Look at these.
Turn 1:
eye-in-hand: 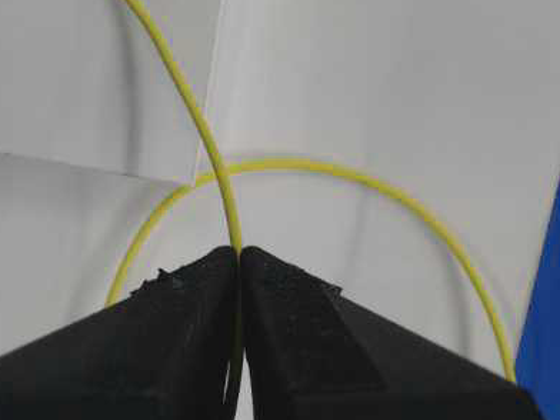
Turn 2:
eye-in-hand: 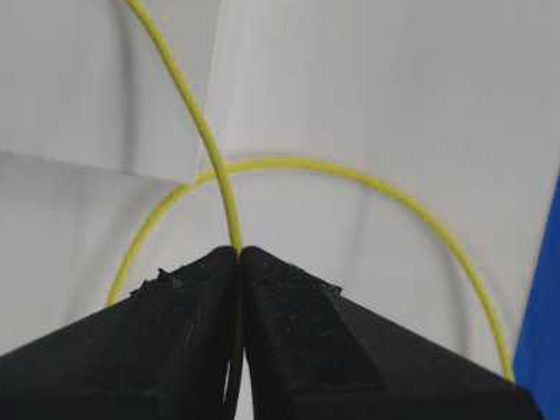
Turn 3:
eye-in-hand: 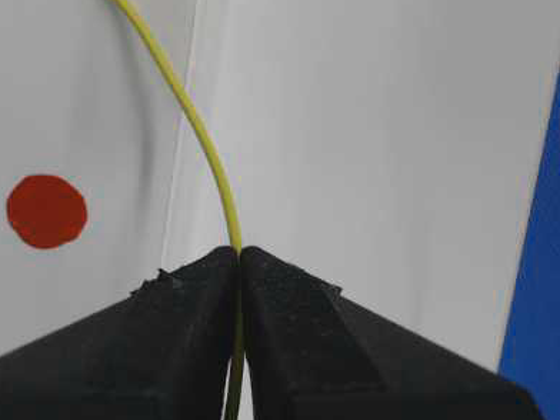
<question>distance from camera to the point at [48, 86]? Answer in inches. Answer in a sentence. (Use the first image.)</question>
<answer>The distance between the lens and the point at [48, 86] is 7.7 in.</answer>
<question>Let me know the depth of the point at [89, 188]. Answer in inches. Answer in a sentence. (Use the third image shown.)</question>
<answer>The distance between the camera and the point at [89, 188] comes out to 7.5 in.</answer>
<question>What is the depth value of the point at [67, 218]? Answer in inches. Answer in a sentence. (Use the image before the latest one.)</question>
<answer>The depth of the point at [67, 218] is 8.6 in.</answer>
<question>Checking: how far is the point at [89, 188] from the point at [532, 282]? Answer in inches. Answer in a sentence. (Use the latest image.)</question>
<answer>The segment joining the point at [89, 188] and the point at [532, 282] has a length of 4.4 in.</answer>
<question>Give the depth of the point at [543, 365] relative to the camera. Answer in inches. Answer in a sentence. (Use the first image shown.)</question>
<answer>Along the camera's viewing axis, the point at [543, 365] is 9.6 in out.</answer>
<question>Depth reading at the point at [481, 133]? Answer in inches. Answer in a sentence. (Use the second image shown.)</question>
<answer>The point at [481, 133] appears at a camera distance of 8.7 in.</answer>
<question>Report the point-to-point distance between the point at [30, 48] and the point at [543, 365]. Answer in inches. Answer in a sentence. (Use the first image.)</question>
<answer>In the real scene, the point at [30, 48] and the point at [543, 365] are separated by 6.0 in, point to point.</answer>
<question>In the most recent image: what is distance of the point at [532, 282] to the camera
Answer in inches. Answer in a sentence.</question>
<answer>The camera depth at the point at [532, 282] is 9.0 in.</answer>
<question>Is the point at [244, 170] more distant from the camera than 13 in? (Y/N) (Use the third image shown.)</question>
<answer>N</answer>
